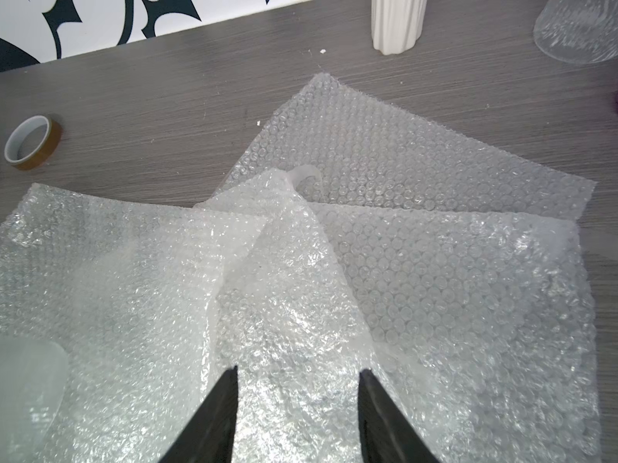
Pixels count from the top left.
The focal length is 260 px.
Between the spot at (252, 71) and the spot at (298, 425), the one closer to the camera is the spot at (298, 425).
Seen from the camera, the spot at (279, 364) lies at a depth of two hundred twenty millimetres.
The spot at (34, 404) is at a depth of two hundred fifty-seven millimetres.
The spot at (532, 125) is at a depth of two hundred forty-nine millimetres.
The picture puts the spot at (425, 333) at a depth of two hundred seven millimetres.
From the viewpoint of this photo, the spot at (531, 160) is two hundred thirty-eight millimetres away.
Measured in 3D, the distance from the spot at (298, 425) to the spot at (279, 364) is forty-four millimetres.
